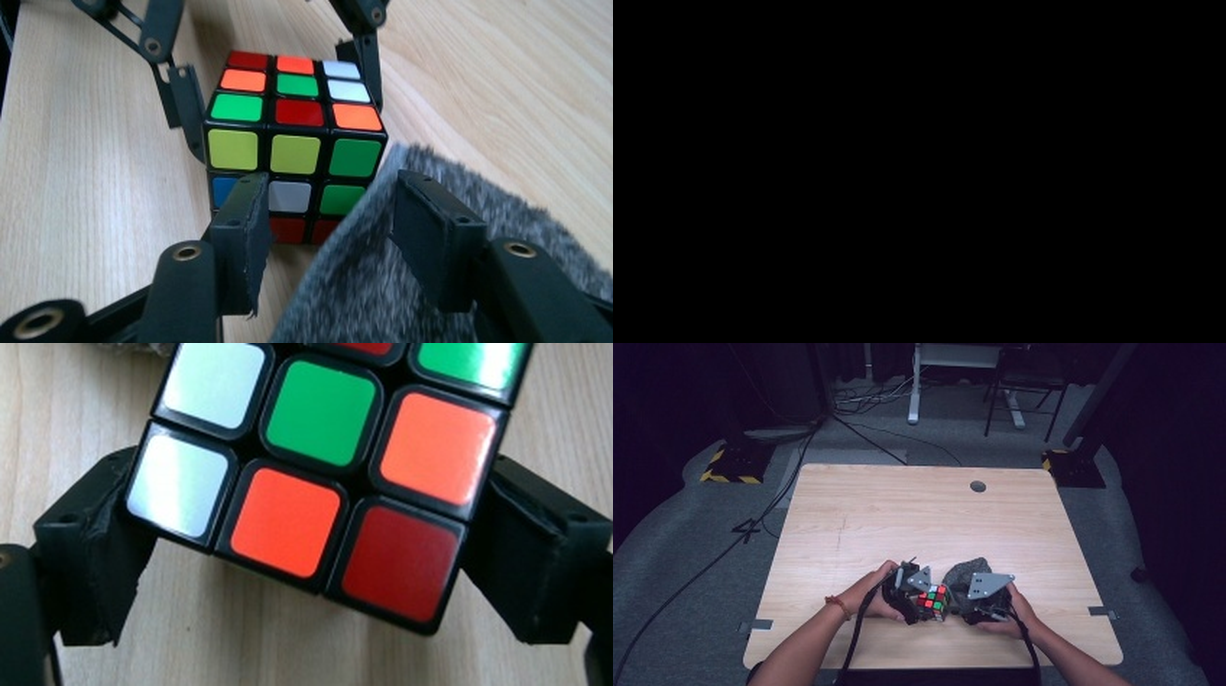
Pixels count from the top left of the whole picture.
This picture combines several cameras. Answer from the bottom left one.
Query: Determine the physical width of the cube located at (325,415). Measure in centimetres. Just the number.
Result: 1.6
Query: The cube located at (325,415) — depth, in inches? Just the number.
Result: 2.4
